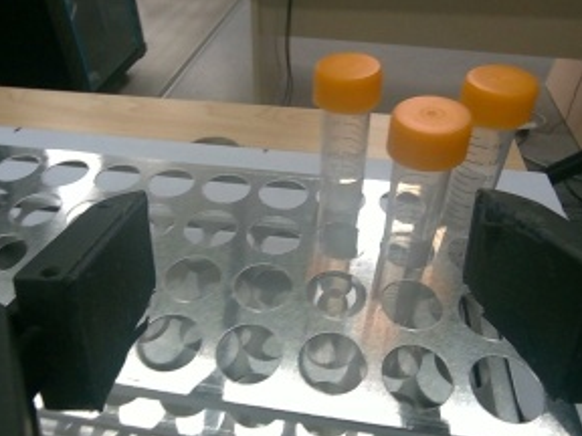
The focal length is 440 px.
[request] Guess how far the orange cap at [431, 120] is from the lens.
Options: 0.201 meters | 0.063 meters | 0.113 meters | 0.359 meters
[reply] 0.113 meters
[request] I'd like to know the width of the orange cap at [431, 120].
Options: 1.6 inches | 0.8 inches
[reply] 0.8 inches
